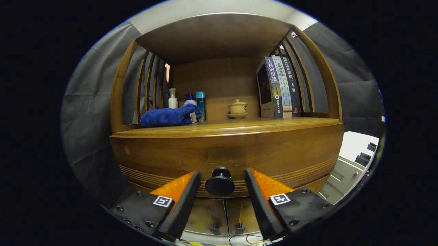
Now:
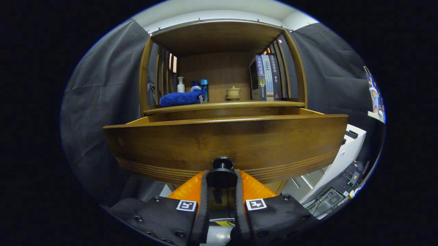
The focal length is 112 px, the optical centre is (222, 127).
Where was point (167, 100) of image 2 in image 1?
[148, 118]
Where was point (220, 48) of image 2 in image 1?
[220, 53]
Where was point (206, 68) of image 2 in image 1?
[203, 78]
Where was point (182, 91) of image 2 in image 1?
[173, 106]
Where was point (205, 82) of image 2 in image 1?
[201, 95]
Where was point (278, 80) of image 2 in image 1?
[296, 89]
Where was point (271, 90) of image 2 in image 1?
[288, 103]
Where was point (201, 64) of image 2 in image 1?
[197, 72]
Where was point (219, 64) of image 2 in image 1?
[219, 73]
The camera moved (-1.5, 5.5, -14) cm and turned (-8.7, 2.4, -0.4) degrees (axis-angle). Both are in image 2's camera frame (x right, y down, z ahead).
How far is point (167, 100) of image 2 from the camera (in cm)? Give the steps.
Match in image 1: (148, 118)
Lens distortion: too large to triangulate
Estimated depth: about 42.3 cm
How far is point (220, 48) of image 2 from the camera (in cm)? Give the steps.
Match in image 1: (220, 53)
Lens distortion: too large to triangulate
Estimated depth: about 52.8 cm
